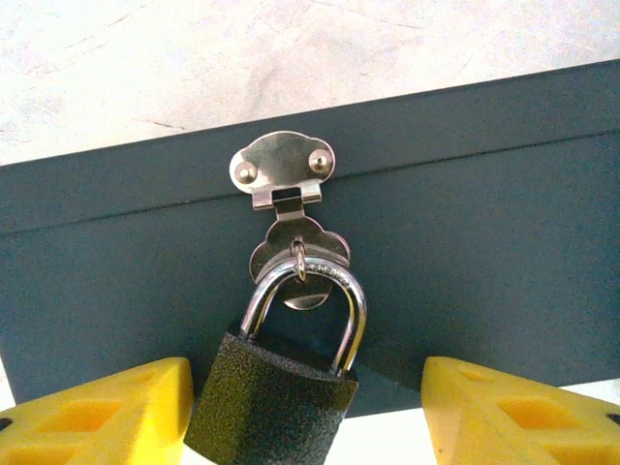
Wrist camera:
1. Are the gripper fingertips closer than 100 mm to the metal hasp @ 286,174?
yep
2. Which horizontal and vertical shift centers the end effector on the dark-blue box @ 484,243? (Unit: mm)
right 44; up 29
3. What is the depth gap between the gripper fingertips and the dark-blue box @ 484,243, along the approach direction only? (Unit: mm)
14
4. Does the padlock @ 276,399 lie closer than 36 mm to the tips of the claw?
yep
